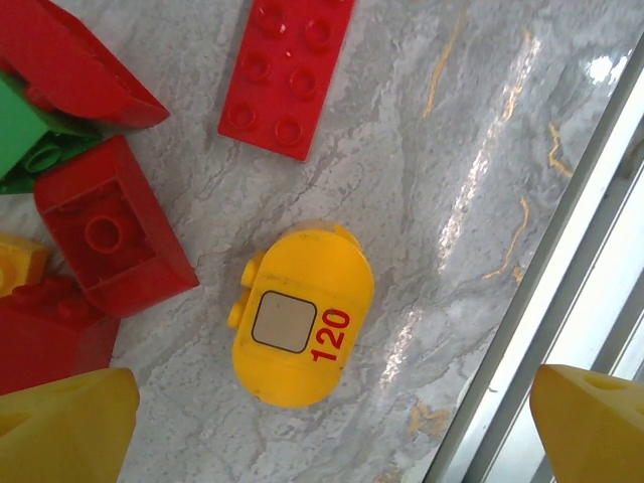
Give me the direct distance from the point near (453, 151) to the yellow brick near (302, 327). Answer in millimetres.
88

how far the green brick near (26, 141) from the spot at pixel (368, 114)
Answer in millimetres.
114

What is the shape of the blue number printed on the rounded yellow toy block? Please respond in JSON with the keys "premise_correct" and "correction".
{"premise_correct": false, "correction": "The number printed on the rounded yellow toy block is red, not blue."}

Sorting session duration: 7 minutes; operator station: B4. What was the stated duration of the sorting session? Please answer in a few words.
7 minutes

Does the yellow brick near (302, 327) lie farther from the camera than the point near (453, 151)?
no

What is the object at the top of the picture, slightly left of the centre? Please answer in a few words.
A red studded toy brick

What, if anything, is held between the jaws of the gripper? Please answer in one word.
Nothing

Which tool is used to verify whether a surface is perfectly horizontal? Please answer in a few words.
A spirit level

